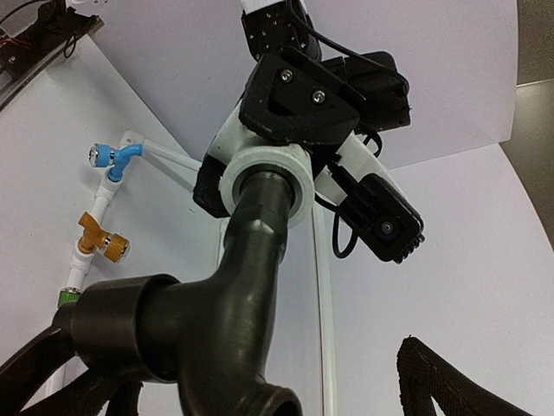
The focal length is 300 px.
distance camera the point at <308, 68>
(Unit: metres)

0.161

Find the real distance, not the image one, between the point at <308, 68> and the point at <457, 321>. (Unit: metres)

0.666

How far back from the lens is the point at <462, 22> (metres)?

0.496

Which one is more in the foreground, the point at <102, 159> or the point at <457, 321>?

point at <102, 159>

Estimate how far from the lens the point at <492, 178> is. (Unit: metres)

0.708

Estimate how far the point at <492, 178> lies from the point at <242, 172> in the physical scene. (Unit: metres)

0.893

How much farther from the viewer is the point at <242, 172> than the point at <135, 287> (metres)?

0.048

